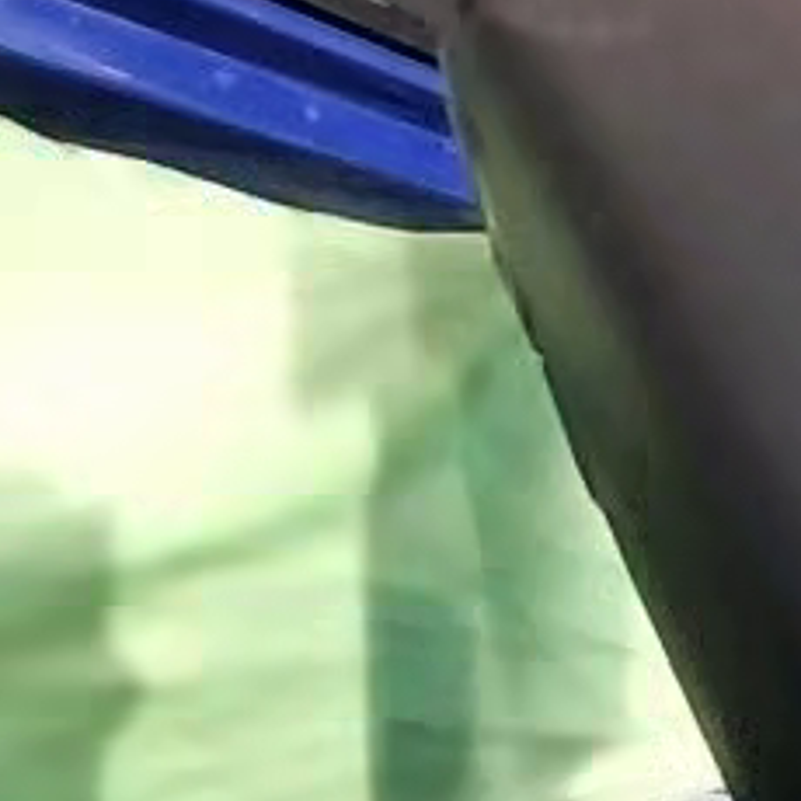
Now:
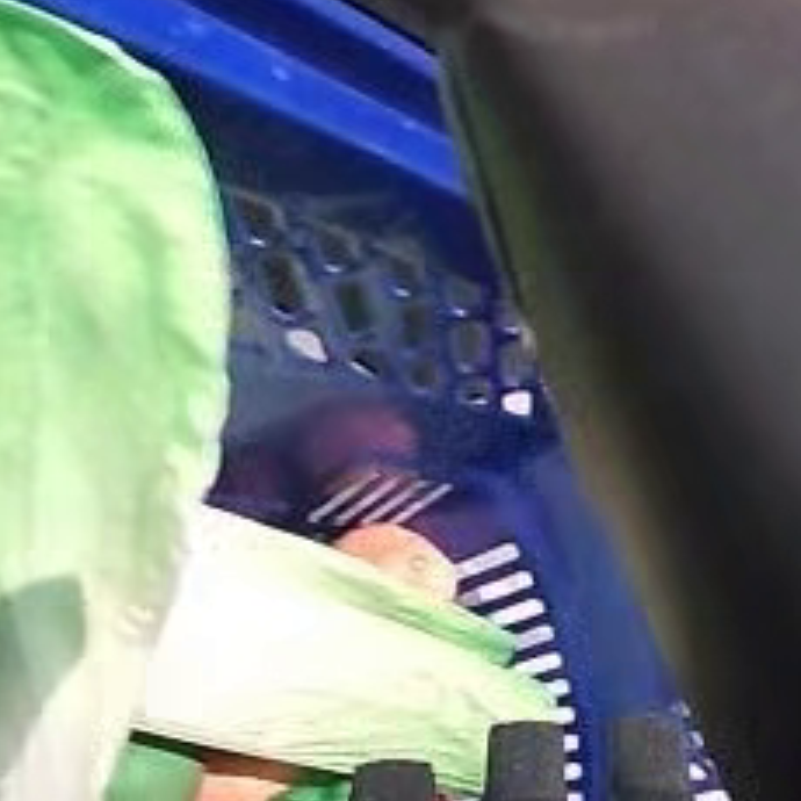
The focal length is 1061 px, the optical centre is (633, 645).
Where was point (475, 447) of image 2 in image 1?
hidden
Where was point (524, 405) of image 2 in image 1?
hidden
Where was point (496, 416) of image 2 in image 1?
hidden
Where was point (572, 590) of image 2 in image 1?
hidden
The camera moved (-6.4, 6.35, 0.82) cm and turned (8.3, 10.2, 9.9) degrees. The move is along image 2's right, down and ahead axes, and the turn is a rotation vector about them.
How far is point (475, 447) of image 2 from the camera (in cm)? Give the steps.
In image 1: hidden, so can't triangulate
Depth by eye ≈ 48.4 cm
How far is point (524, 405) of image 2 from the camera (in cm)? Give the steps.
In image 1: hidden, so can't triangulate
Depth by eye ≈ 46.2 cm
